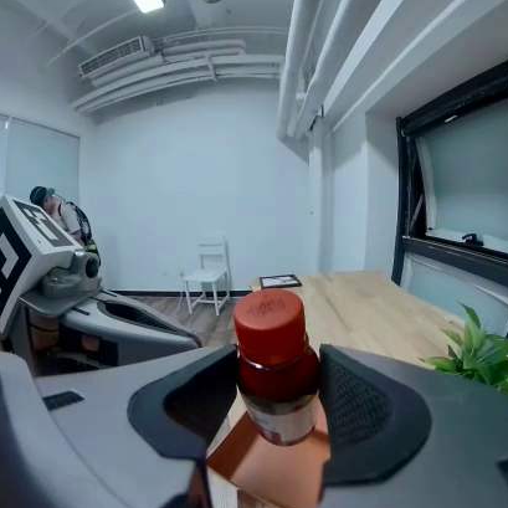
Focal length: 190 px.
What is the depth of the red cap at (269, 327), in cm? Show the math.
True size ≈ 2.8 cm
Endpoints: (236, 331), (305, 323)
Size in the image = √((305 - 236)² + (331 - 323)²) = 69 px
Depth = focal length · true size / size in the image = 190 · 2.8 / 69 = 7.7 cm
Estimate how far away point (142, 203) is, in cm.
212.7
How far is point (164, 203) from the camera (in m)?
2.149
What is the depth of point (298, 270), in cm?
242.2
